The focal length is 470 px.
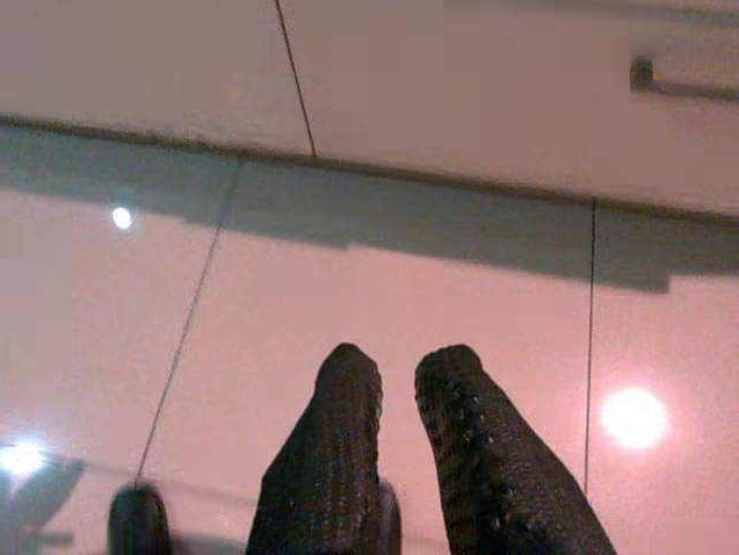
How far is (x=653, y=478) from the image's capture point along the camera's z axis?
1.899 feet

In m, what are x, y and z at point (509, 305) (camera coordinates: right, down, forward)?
(0.202, 0.042, 0.670)

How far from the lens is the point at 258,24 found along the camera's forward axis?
1.550ft

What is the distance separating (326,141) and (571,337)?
17.06 inches

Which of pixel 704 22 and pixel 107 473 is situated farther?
pixel 107 473

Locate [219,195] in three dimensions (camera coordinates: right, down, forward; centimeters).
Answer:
(-24.4, -13.2, 76.0)

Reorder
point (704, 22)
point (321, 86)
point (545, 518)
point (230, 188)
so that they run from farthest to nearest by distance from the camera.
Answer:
point (230, 188), point (321, 86), point (704, 22), point (545, 518)

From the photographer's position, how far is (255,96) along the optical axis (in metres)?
0.57

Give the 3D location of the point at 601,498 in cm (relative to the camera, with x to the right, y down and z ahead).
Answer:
(28.6, 27.3, 57.3)

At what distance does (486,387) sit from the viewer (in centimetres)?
7.9

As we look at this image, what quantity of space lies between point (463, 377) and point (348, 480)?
0.03 m

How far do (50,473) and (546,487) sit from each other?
73.9 centimetres

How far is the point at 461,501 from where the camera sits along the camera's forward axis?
68 millimetres

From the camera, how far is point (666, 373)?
62.5cm

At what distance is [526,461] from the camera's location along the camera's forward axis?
65mm

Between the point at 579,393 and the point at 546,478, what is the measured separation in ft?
2.07

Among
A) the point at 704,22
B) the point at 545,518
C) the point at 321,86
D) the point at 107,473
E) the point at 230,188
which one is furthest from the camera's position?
the point at 230,188

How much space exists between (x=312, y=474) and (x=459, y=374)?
3.2 cm

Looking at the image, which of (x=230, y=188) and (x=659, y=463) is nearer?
(x=659, y=463)

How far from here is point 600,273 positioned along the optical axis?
2.235ft

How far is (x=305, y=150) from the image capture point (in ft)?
2.18

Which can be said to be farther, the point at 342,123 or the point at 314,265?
the point at 314,265
